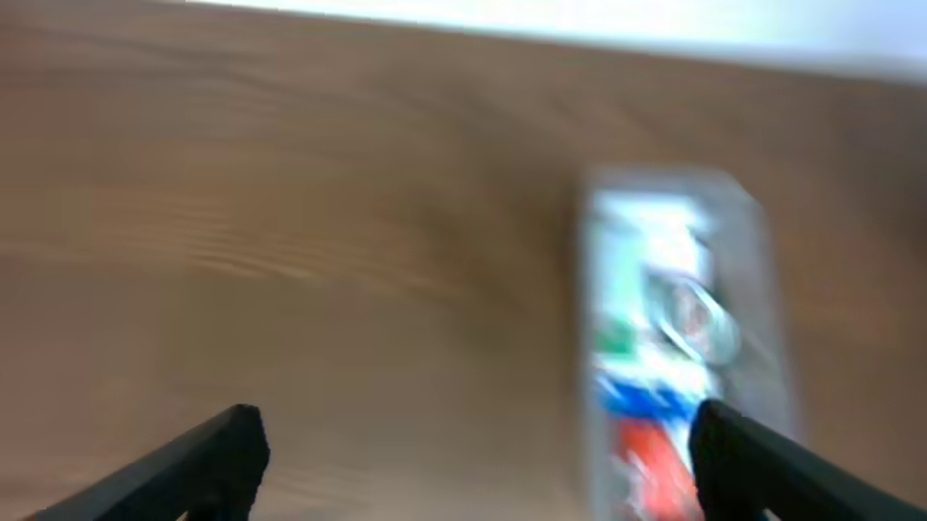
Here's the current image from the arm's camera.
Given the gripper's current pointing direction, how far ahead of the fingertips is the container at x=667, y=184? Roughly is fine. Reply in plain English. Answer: For the fingertips to be even with the container at x=667, y=184, the arm must advance 32 centimeters.
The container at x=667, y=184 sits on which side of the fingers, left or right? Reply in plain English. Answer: Horizontally, the container at x=667, y=184 is offset from the gripper to the right.
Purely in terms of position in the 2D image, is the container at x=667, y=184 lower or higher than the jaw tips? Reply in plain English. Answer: The container at x=667, y=184 is higher in the 2D image.
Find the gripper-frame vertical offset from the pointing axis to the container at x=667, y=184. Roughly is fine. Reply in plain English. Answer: The up/down move of the end effector in its own frame that lines it up with the container at x=667, y=184 is 5 centimeters down.
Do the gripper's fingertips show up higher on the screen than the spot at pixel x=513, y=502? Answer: Yes.
